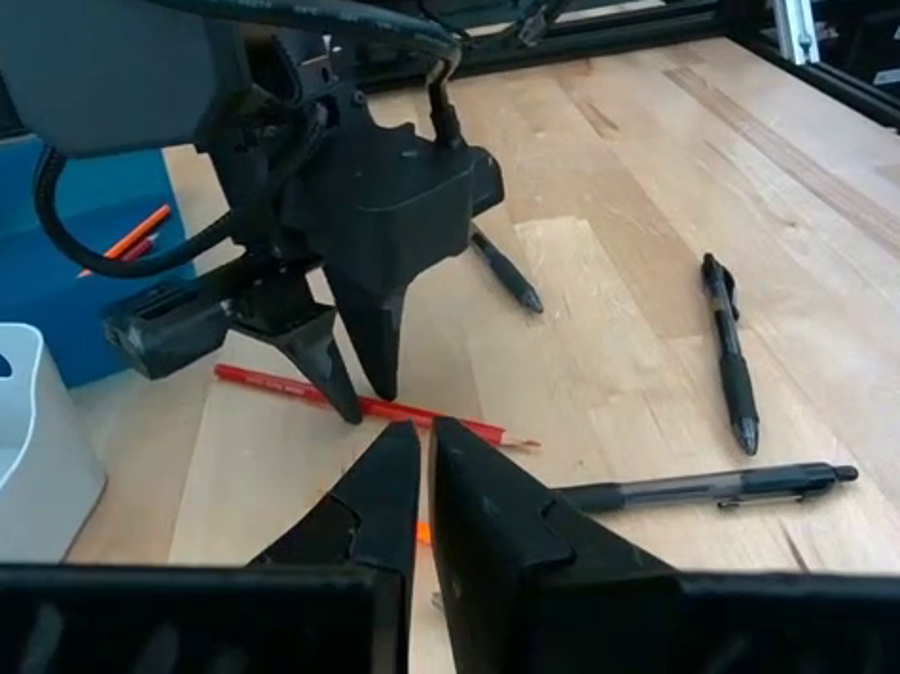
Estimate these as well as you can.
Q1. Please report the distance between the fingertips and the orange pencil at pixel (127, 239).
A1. 16.0 in

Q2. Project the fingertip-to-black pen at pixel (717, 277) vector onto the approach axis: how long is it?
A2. 8.7 in

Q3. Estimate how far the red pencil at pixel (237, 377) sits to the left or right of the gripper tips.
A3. 3.2 in to the left

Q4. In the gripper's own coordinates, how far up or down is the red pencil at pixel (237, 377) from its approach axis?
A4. 3.1 in down

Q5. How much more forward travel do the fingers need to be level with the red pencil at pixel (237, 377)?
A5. 8.2 in

